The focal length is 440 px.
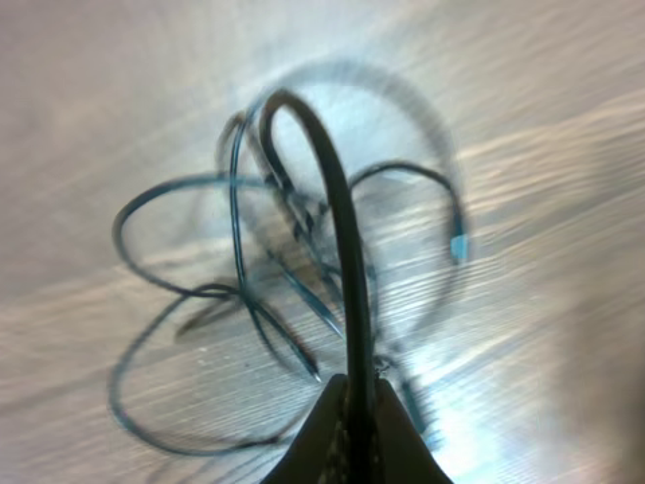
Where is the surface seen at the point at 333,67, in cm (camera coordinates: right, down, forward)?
(1.0, -13.7, 34.4)

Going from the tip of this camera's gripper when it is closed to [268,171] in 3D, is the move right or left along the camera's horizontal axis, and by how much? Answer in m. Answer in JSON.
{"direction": "left", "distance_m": 0.050}

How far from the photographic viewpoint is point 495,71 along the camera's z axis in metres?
0.348

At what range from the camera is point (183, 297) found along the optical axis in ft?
1.177

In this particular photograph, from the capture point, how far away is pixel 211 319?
0.361 m

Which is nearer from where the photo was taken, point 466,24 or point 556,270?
point 466,24

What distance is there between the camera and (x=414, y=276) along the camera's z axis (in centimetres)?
36.3

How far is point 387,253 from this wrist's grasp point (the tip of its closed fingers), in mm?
270

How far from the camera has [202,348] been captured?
363 mm

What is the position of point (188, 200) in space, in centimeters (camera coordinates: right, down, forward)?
(-10.3, -3.2, 35.1)

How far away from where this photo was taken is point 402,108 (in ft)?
1.143

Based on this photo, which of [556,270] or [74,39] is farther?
[556,270]

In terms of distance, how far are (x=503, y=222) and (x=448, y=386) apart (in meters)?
0.151

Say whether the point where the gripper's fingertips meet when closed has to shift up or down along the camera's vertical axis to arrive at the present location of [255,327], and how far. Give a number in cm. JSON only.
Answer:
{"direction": "down", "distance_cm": 3.6}

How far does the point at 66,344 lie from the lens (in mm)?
360

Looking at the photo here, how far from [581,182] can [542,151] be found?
0.150ft

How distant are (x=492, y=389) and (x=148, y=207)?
12.86 inches

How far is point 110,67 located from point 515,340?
0.394 meters

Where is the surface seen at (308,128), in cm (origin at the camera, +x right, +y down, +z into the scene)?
(-1.0, -9.0, 34.8)

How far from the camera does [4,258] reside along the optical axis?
35.2cm

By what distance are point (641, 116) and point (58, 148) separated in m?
0.477

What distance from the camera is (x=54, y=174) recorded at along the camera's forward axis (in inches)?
13.65

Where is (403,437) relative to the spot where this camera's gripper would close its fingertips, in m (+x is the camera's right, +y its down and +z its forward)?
(0.004, -0.004, -0.030)

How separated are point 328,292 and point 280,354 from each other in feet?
0.214

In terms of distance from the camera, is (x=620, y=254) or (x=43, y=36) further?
(x=620, y=254)
